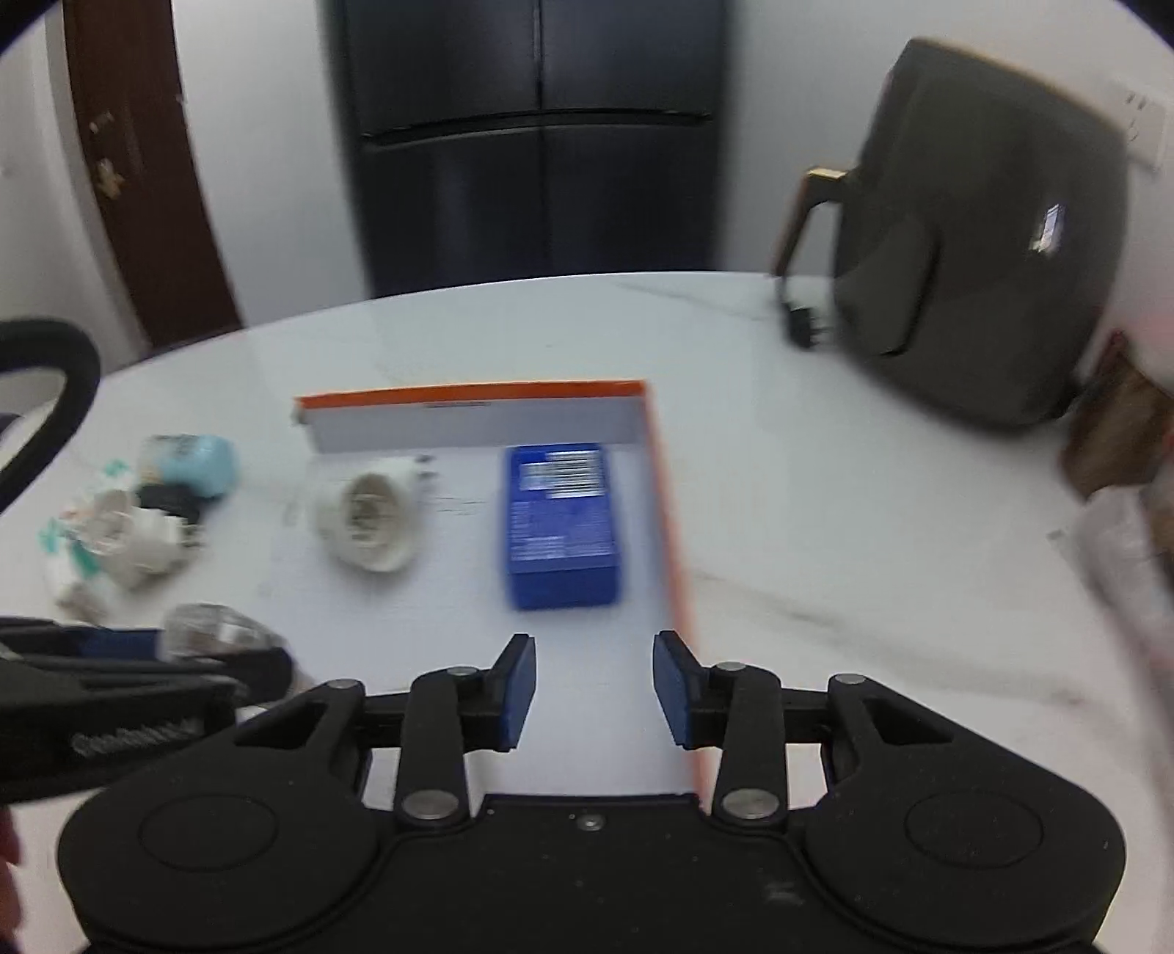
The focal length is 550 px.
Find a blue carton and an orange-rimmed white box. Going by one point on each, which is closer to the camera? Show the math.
Blue carton: at (560, 525), depth ≈ 26.6 cm
Orange-rimmed white box: at (596, 733), depth ≈ 23.0 cm
Compare the depths: 23.0 < 26.6
Closer to the camera: orange-rimmed white box
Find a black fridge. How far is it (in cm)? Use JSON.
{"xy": [515, 137], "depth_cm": 99.6}
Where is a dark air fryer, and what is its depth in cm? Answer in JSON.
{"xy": [980, 240], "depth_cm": 27.5}
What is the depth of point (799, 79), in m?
0.746
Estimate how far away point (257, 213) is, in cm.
94.7
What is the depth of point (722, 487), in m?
0.333
